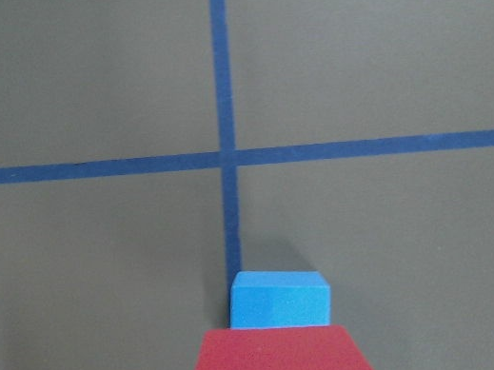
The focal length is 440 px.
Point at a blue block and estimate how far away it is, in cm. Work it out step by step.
Location: (267, 298)
Opposite edges: (231, 299), (329, 299)
Size in pixels = 329 − 231 = 98 px
Real size ≈ 5.0 cm
Distance from the camera = focal length × real size / size in pixels = 440 × 5.0 / 98 = 22.4 cm
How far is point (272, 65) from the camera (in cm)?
27.4
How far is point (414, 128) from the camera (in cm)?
27.2
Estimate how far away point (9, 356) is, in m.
0.28
